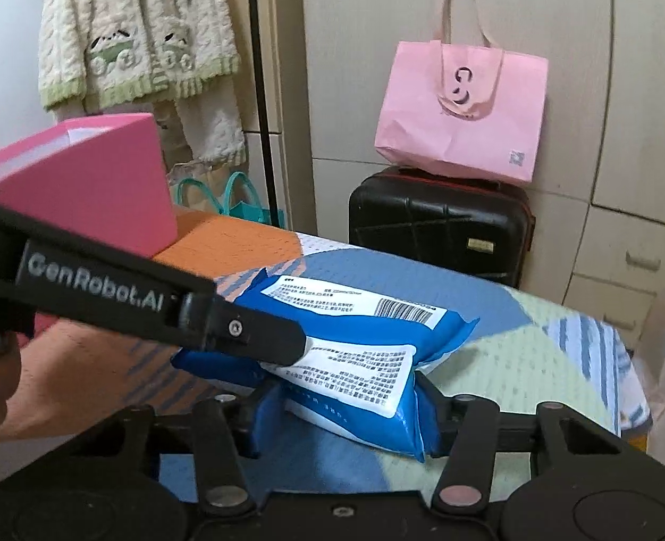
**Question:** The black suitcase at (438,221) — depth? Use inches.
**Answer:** That's 27.8 in.

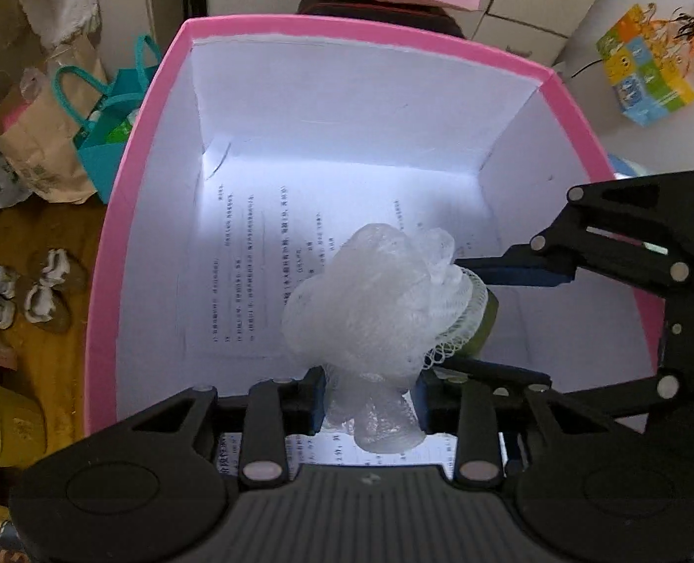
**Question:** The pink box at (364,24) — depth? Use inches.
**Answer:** That's 5.8 in.

